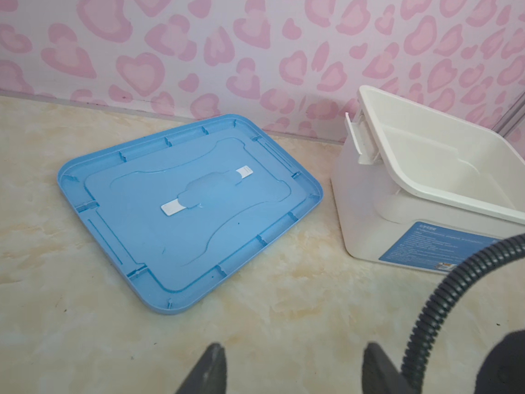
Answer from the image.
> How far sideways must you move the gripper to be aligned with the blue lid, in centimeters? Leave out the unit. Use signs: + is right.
-14.1
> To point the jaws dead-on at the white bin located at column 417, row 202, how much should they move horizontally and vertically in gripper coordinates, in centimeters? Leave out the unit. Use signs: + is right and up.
+16.1, -10.3
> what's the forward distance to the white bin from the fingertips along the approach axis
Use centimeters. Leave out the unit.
26.8
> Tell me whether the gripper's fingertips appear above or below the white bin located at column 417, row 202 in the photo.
below
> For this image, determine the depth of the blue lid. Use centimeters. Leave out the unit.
44.1
